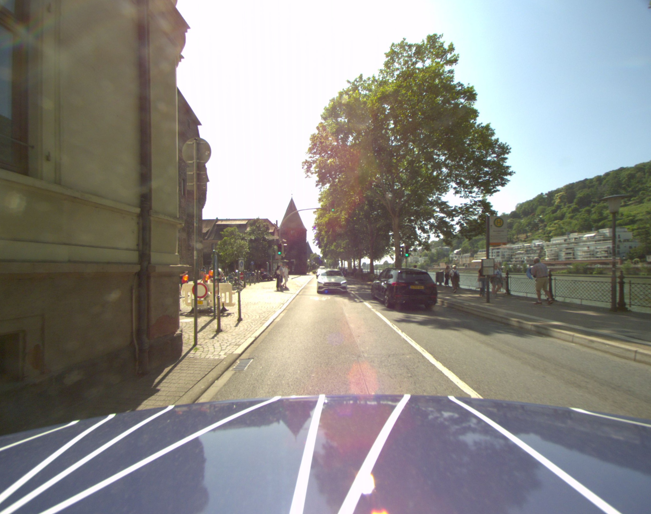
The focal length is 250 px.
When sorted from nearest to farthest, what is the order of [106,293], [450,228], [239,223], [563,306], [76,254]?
[76,254], [106,293], [563,306], [450,228], [239,223]

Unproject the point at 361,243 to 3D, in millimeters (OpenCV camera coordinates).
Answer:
(6656, -2447, 46306)

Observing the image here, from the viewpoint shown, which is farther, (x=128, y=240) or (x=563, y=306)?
(x=563, y=306)

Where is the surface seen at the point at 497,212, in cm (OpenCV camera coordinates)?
(1347, -341, 2006)

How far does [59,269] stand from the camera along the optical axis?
2.66 meters

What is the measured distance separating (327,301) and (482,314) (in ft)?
20.9

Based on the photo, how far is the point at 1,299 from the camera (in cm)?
220

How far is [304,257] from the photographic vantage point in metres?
65.4

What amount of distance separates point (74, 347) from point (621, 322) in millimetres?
12587

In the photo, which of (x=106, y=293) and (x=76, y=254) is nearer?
(x=76, y=254)

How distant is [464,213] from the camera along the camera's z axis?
73.8ft

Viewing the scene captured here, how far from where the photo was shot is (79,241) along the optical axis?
2.89 meters

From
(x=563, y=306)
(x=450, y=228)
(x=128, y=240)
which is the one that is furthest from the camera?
(x=450, y=228)

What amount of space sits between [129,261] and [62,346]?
1.26m

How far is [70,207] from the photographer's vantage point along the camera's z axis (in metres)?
2.73

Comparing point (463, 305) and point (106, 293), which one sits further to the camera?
point (463, 305)

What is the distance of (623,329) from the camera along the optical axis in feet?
21.3

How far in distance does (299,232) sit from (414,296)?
57607mm

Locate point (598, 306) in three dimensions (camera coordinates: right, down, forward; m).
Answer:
(9.59, 1.77, 8.84)

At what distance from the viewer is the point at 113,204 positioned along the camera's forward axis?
332 cm

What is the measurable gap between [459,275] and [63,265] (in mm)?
15778

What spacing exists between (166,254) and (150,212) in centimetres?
69

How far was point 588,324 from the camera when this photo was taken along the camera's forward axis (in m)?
7.01
